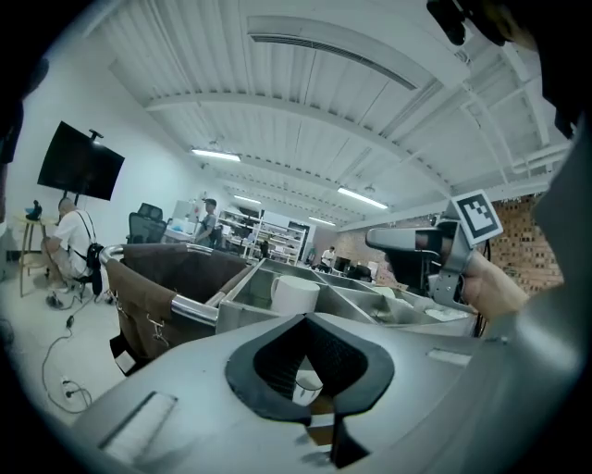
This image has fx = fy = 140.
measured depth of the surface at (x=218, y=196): 431 centimeters
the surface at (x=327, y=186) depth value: 305 centimeters
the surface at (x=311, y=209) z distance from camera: 417 centimeters
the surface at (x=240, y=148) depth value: 260 centimeters
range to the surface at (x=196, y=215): 324 centimeters
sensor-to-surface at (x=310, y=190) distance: 371 centimeters
